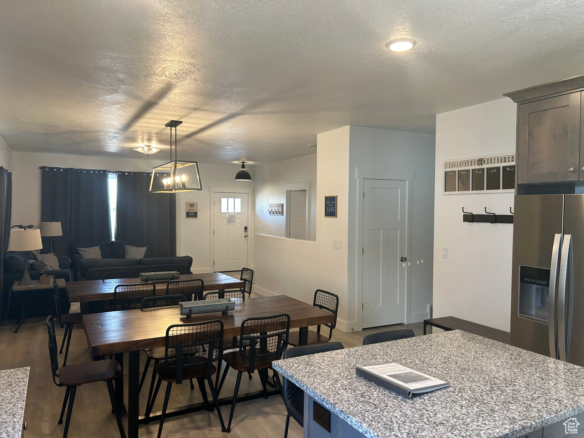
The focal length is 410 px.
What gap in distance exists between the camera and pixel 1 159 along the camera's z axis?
232 inches

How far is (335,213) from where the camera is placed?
17.7 ft

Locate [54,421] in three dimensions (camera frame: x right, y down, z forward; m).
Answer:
(-1.71, 1.46, 2.96)

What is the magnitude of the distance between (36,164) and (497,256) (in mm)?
8119

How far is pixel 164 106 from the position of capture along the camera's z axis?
417 centimetres

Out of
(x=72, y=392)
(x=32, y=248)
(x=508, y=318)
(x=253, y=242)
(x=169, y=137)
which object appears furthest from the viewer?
(x=253, y=242)

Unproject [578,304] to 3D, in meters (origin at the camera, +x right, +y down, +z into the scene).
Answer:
(1.71, 0.51, 2.45)

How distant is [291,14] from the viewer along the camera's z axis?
2166 mm

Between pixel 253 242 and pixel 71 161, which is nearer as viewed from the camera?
pixel 71 161

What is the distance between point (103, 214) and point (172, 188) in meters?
4.56

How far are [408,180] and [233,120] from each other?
97.0 inches

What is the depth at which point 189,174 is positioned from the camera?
18.1 ft

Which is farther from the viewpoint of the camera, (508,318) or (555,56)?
(508,318)

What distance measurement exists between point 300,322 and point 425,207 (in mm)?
3232

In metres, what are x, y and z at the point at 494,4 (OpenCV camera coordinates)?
(1.01, -1.07, 2.05)

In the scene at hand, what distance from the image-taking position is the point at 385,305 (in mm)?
5488

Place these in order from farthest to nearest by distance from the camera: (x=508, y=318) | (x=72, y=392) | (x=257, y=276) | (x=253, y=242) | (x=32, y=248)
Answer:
(x=253, y=242)
(x=257, y=276)
(x=32, y=248)
(x=508, y=318)
(x=72, y=392)

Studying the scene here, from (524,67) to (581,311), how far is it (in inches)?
67.7

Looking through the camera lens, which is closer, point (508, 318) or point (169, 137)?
point (508, 318)

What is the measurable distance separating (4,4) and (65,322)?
297 cm

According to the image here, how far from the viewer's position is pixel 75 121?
4.93 m

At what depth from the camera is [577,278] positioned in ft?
8.05

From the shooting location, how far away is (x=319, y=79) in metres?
3.27
